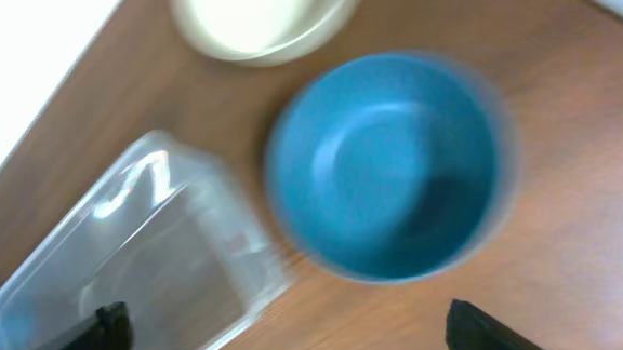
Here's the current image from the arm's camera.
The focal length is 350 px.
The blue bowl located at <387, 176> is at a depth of 315 mm.
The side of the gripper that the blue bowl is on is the right.
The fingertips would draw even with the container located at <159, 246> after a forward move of 286 mm.
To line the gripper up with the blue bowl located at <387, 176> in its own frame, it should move 95 mm to the right and 46 mm down.
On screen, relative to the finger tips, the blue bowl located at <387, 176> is higher.
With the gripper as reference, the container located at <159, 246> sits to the left.
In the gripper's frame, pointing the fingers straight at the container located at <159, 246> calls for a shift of 148 mm to the left and 164 mm down.
